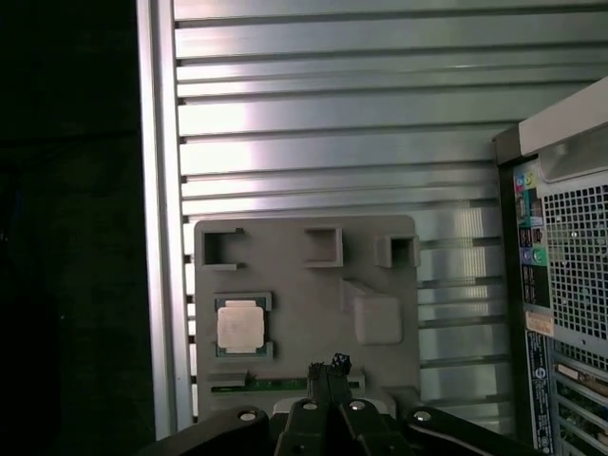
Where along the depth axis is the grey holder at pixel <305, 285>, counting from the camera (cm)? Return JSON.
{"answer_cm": 36.9}
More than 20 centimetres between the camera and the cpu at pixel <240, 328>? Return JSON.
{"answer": true}
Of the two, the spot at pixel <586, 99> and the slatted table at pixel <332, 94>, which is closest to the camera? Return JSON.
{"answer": "spot at pixel <586, 99>"}
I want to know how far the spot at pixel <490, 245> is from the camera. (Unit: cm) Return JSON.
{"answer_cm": 38.1}
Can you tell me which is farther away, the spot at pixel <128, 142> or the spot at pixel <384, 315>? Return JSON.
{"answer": "spot at pixel <128, 142>"}
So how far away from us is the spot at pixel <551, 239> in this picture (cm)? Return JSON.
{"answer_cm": 31.9}
